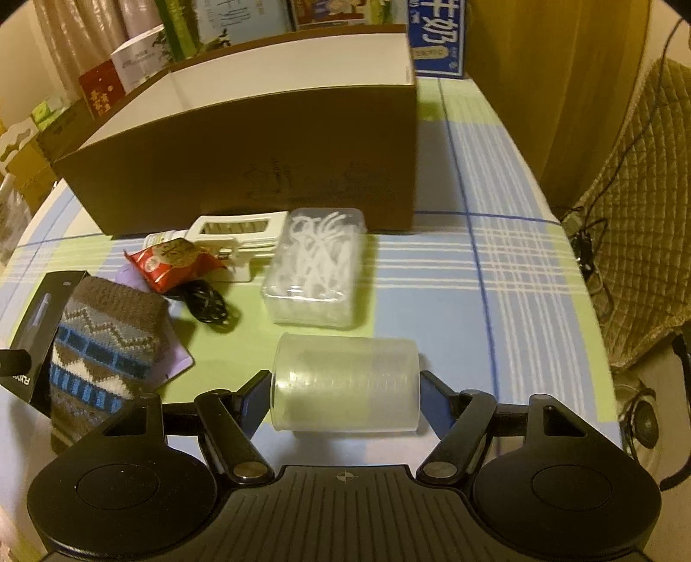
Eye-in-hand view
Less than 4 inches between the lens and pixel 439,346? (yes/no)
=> No
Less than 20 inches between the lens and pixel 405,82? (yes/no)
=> Yes
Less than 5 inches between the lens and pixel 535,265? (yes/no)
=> No
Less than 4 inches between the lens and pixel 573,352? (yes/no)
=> No
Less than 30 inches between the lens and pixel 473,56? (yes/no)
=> Yes
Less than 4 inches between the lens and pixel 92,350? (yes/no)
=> No
